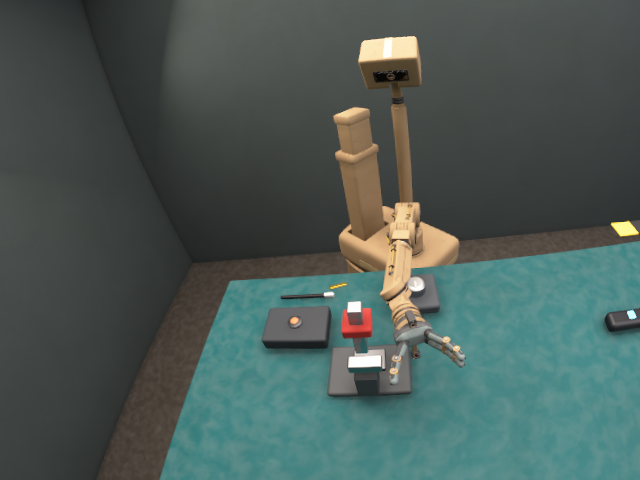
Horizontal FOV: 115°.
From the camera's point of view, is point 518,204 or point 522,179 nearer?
point 522,179

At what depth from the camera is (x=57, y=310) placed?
1.231m

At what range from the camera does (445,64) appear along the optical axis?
1427 mm

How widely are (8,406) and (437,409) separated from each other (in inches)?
68.05

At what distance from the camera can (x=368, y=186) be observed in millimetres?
1151

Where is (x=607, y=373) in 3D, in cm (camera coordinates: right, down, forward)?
(72.4, 33.6, 52.0)

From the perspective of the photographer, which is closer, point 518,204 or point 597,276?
point 597,276

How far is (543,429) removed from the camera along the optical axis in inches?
19.38

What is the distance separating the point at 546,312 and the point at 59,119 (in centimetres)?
232.0

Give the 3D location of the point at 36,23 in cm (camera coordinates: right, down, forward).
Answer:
(-155.9, -119.1, 95.4)

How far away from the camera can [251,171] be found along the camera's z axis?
1978 mm

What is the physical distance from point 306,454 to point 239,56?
70.53 inches

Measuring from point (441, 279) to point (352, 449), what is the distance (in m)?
0.555

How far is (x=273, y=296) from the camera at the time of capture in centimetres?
100.5

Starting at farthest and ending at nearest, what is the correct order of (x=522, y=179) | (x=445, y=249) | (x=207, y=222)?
(x=207, y=222) > (x=522, y=179) > (x=445, y=249)

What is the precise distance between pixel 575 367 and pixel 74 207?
223.3 centimetres

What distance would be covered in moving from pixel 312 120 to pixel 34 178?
1.564 metres

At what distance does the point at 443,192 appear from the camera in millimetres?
1921

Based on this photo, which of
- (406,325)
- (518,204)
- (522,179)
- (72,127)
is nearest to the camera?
(406,325)

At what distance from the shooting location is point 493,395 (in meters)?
0.598

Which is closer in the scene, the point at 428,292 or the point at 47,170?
the point at 428,292

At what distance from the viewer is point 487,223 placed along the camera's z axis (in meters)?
2.022

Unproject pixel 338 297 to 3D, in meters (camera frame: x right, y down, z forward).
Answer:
(0.056, 0.173, 0.948)
